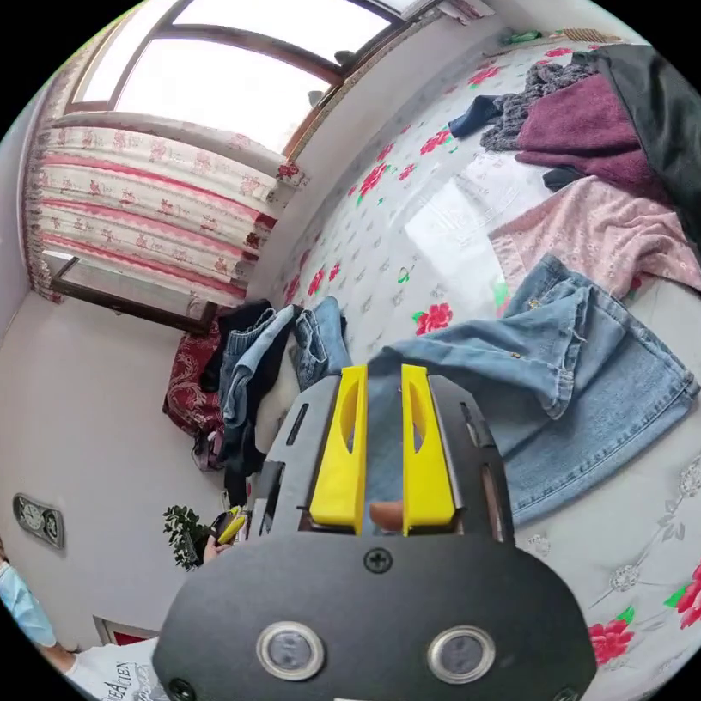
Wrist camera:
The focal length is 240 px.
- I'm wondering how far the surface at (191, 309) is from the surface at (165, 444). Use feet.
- about 4 ft
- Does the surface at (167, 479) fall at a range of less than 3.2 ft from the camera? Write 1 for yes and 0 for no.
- 0
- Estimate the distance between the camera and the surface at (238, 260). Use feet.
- about 6 ft
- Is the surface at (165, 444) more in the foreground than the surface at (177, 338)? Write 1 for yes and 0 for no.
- 1
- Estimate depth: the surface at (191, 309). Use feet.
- about 6 ft
